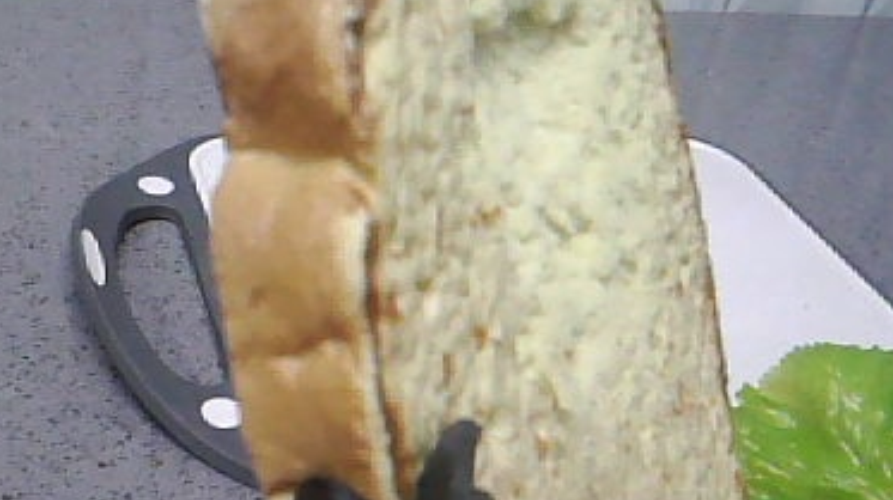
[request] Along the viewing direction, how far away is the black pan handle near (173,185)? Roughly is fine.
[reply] ~52 cm
